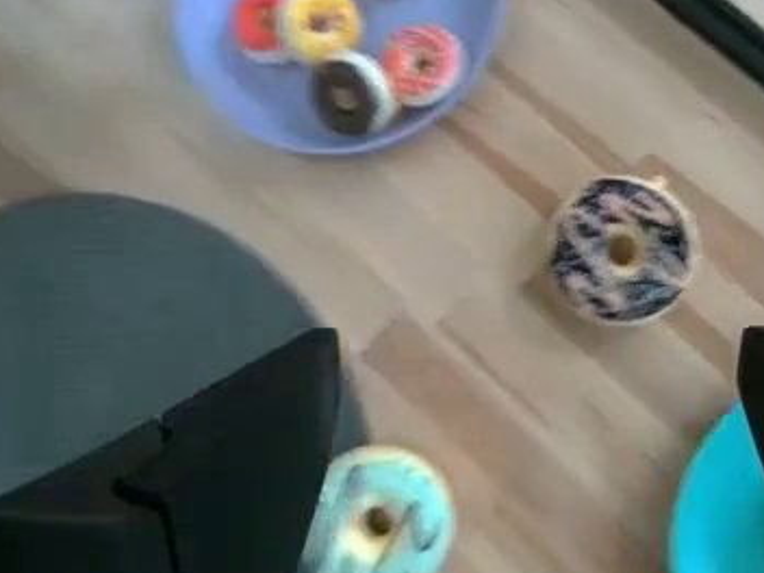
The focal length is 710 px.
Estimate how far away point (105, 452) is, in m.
0.067
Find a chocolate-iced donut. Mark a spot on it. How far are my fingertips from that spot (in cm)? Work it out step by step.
Where the fingertips would meet: pixel (552, 356), depth ≈ 10.9 cm
Chocolate-iced donut: pixel (352, 94), depth ≈ 39.2 cm
Forward = object depth − fingertip depth = 39.2 − 10.9 = 28.3 cm
Right of the fingertips ≈ -8.3 cm
Down from the fingertips ≈ -9.6 cm
Distance = √(forward² + right² + down²) = √(28.3² + (-8.3)² + (-9.6)²) = 31.0 cm
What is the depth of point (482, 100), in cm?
42.1
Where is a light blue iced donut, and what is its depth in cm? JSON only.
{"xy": [387, 517], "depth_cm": 38.6}
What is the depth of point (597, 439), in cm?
40.4
